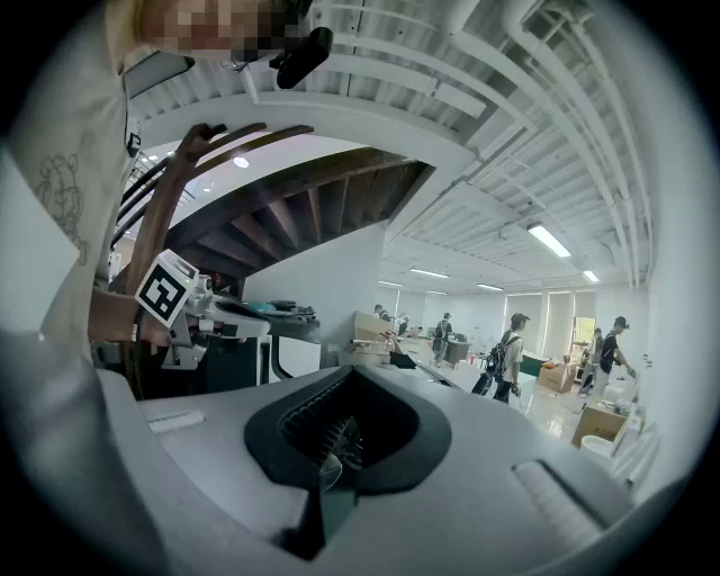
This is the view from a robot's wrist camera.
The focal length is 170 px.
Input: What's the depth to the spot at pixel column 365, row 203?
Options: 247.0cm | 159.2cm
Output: 159.2cm
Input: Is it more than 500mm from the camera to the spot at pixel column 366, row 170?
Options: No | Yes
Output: Yes
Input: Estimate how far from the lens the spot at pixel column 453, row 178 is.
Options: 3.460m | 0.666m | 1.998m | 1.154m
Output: 1.154m
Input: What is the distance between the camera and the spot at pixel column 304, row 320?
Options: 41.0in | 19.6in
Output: 41.0in
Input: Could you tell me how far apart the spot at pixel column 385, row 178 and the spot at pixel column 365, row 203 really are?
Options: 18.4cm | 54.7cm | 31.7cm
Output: 31.7cm
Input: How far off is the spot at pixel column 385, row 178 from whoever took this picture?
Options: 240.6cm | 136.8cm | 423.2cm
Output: 136.8cm
